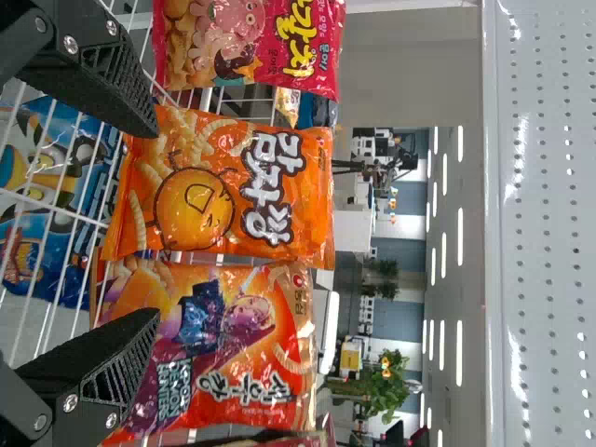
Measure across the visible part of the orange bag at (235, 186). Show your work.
Actual size ≈ 21.4 cm
Opposite edges: (120, 182), (332, 190)
Size in the image = √((332 - 120)² + (190 - 182)²) = 212 px
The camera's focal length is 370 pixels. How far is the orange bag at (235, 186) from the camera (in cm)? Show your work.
Depth = focal length · actual size / size in the image = 370 · 21.4 / 212 = 37.3 cm
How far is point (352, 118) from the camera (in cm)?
234.7
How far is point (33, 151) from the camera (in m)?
0.40
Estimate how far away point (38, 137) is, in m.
0.40
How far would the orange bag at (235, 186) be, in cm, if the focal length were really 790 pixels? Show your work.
Depth = focal length · actual size / size in the image = 790 · 21.4 / 212 = 79.7 cm
